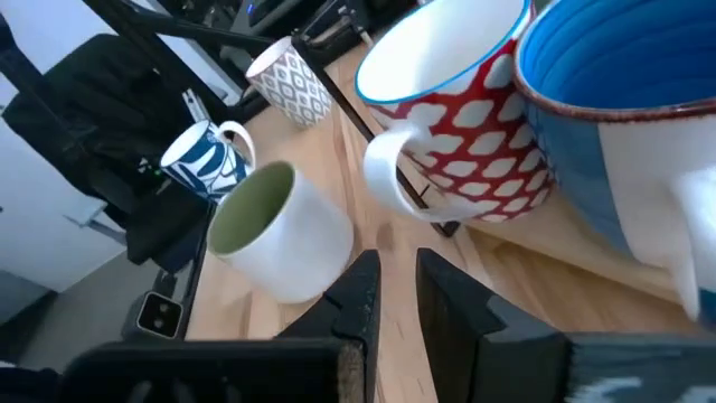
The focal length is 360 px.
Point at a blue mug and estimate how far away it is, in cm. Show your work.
Location: (205, 163)
Opposite edges: (183, 185), (242, 127)
Apparent size = √((242 - 183)² + (185 - 127)²) = 83 px
Real size ≈ 10.2 cm
Distance from the camera = focal length × real size / apparent size = 360 × 10.2 / 83 = 44.2 cm
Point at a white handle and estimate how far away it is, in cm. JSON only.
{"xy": [406, 133], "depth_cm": 15.0}
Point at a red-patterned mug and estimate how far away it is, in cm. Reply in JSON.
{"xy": [436, 90], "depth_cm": 13.4}
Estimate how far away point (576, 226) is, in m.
0.188
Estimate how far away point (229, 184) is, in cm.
46.0
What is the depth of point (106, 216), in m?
1.346
